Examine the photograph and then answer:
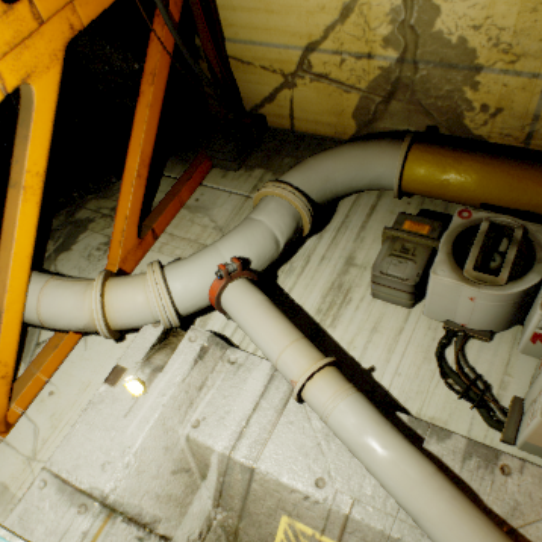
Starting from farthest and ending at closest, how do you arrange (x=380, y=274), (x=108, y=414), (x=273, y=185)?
(x=273, y=185) > (x=380, y=274) > (x=108, y=414)

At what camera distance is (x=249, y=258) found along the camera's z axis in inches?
174

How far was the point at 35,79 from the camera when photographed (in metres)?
3.83

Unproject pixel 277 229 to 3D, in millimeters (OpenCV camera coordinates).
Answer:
(67, -362, 4561)

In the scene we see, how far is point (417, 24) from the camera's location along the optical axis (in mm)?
4657

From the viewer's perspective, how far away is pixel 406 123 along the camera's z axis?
5461 mm

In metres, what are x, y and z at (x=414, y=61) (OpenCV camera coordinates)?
(1.38, -1.99, 4.92)

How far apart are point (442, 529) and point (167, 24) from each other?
4812mm

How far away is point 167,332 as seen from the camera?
4.37 m

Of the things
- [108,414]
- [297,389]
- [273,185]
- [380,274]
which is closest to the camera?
[297,389]

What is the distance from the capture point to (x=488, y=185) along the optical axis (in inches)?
177

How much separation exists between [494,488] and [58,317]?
3.70 meters

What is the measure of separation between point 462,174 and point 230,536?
3750 mm

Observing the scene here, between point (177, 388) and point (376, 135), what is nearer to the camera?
point (177, 388)

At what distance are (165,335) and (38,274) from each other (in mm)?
1263

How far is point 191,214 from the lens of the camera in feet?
18.9

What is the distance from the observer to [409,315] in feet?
14.6

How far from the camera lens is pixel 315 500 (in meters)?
3.31

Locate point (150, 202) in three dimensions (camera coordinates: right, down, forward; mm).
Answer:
(-1461, -805, 6021)

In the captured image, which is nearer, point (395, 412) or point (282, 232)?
point (395, 412)

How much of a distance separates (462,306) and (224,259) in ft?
6.80

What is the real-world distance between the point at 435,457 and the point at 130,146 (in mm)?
4043

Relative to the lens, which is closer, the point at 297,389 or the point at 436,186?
the point at 297,389
